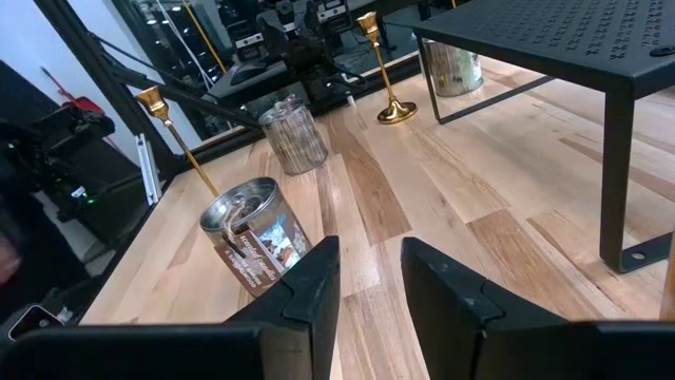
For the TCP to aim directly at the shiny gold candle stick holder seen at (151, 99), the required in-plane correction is 0.231 m to the left and 0.018 m up.
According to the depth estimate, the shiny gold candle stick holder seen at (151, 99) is 0.390 m from the camera.
